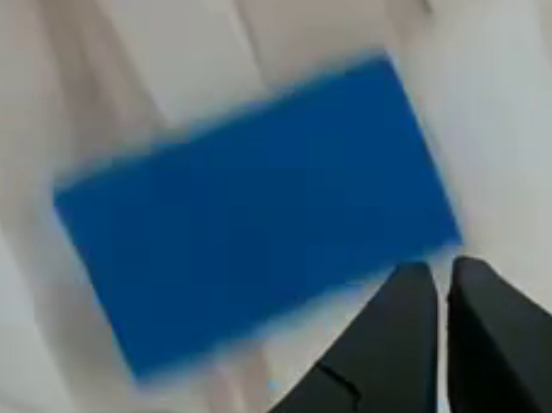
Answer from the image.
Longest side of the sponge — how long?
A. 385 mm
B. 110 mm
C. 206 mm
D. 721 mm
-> B.
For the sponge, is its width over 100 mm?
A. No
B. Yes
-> A.
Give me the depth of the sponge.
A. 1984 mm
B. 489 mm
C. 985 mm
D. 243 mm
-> D.
